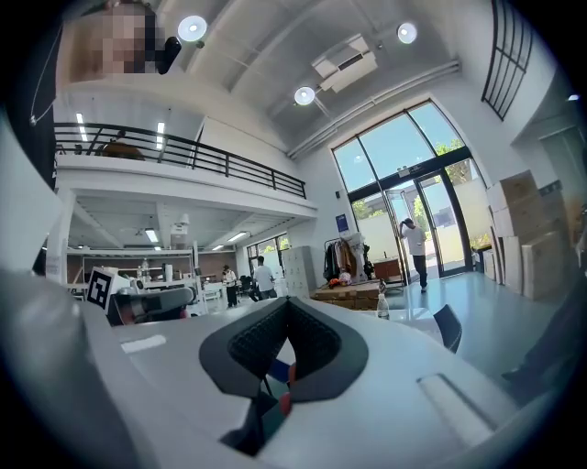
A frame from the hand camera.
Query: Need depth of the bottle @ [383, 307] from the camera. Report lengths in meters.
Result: Estimated at 0.60 meters.
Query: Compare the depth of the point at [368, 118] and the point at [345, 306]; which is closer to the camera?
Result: The point at [345, 306], by the look of it.
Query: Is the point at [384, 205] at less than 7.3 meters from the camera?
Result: Yes.
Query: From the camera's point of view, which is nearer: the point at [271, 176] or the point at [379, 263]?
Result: It looks like the point at [379, 263] is nearer.
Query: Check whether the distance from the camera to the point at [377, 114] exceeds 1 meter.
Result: Yes.
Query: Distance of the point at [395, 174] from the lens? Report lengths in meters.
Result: The point at [395, 174] sits about 2.89 meters away.
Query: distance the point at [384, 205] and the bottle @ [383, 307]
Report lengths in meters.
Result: Somewhere around 3.37 meters.
